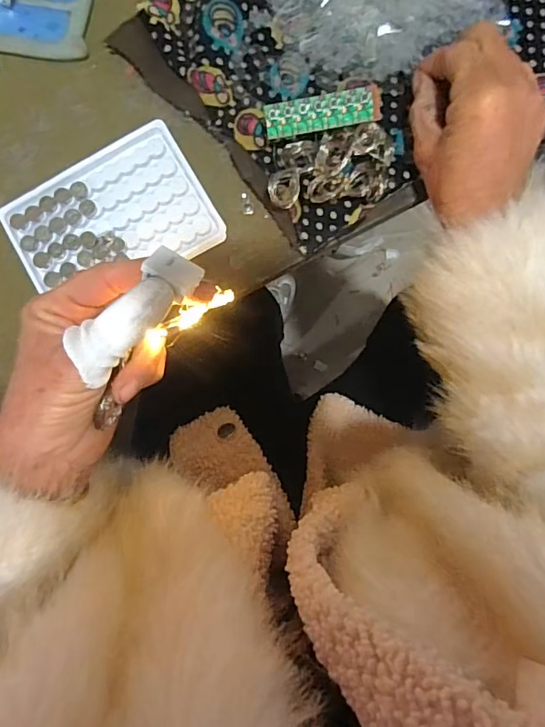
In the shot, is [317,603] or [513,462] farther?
[513,462]

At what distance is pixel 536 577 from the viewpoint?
205 millimetres

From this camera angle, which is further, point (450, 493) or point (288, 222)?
point (288, 222)

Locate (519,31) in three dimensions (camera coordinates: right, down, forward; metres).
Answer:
(0.175, -0.238, 0.353)

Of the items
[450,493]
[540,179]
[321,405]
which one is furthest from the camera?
[540,179]

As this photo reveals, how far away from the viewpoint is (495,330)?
0.996 ft

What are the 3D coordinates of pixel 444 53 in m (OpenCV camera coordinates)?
(0.106, -0.192, 0.303)

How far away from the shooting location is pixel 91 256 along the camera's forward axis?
31.6 cm

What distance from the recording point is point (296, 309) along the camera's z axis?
3.323ft

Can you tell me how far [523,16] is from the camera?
35.4 centimetres

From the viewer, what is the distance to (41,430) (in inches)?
9.19

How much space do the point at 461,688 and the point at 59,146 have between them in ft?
1.261

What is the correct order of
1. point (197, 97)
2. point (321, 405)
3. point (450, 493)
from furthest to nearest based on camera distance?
point (321, 405) > point (197, 97) > point (450, 493)

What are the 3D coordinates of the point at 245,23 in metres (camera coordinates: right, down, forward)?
(-0.020, -0.247, 0.344)

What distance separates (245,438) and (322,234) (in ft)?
0.614

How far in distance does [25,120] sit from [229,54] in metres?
0.159

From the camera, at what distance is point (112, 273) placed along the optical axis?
0.251 m

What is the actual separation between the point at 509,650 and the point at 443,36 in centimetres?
37.6

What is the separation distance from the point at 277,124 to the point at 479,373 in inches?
8.17

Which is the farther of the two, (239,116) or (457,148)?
(239,116)

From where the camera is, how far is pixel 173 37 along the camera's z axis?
344 millimetres

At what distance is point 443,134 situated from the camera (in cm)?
30.6

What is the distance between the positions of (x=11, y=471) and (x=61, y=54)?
0.304m
